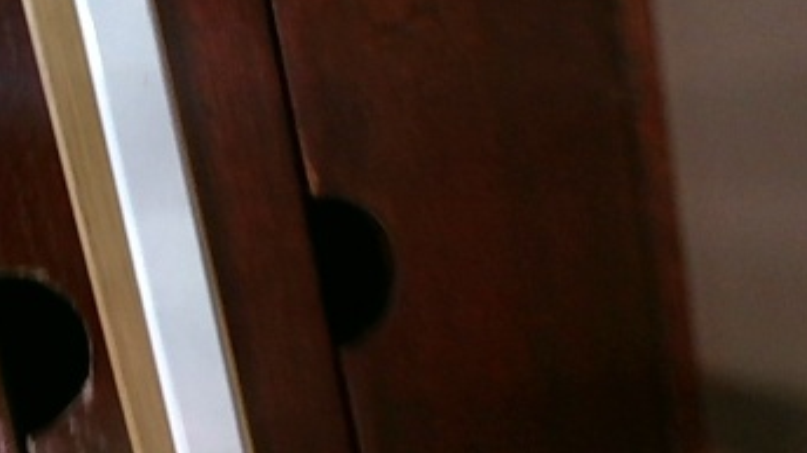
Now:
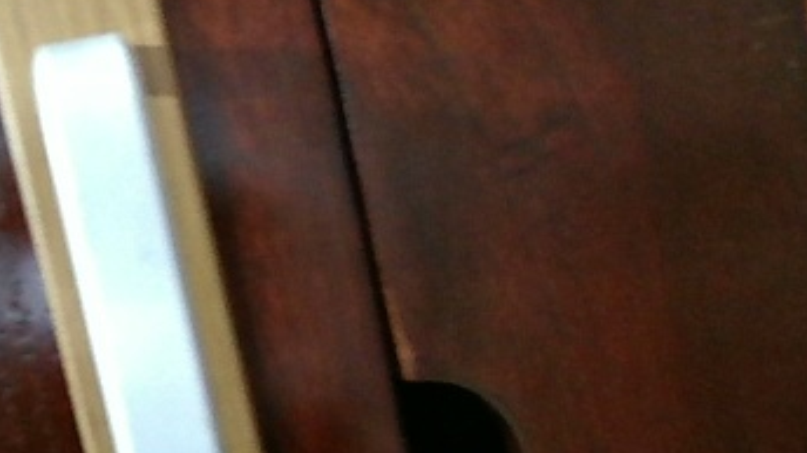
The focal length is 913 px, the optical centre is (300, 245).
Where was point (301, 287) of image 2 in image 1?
[237, 125]
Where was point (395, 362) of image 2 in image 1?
[304, 182]
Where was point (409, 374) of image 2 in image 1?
[314, 192]
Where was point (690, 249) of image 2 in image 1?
[512, 109]
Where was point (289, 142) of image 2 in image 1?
[229, 17]
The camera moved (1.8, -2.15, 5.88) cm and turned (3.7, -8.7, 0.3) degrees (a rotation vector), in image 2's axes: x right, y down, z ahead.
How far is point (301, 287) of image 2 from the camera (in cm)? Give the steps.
In image 1: (237, 125)
Lens distortion: small
With the camera's turn undone = (237, 125) rotated by (-3.7, 8.7, -0.3) degrees = (375, 185)
Disparity in y = 185 - 287 = -102 px
Pixels from centre = 185 - 245 = -60 px
Depth = (focal length × move down - pixels from centre × move ahead) / disparity = (913 × (-2.15) - (-60) × 5.88) / (-102) = (-1962.95 - (-352.8)) / (-102) = -1610.15 / (-102) = 15.8 cm
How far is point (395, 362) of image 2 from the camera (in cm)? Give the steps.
In image 1: (304, 182)
Lens distortion: small
With the camera's turn undone = (304, 182) rotated by (-3.7, 8.7, -0.3) degrees = (443, 240)
Disparity in y = 240 - 362 = -122 px
Pixels from centre = 240 - 245 = -5 px
Depth = (focal length × move down - pixels from centre × move ahead) / disparity = (913 × (-2.15) - (-5) × 5.88) / (-122) = (-1962.95 - (-29.4)) / (-122) = -1933.55 / (-122) = 15.8 cm
